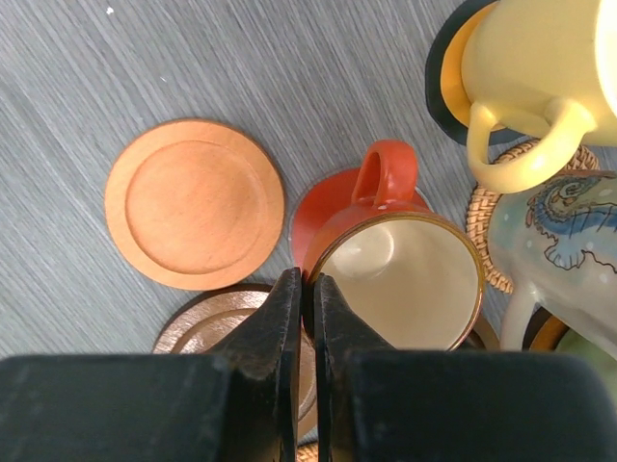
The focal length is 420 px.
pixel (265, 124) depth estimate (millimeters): 217
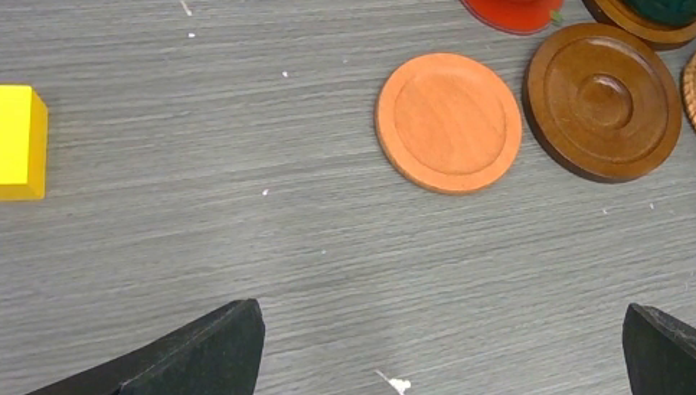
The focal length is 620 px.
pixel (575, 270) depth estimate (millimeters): 356
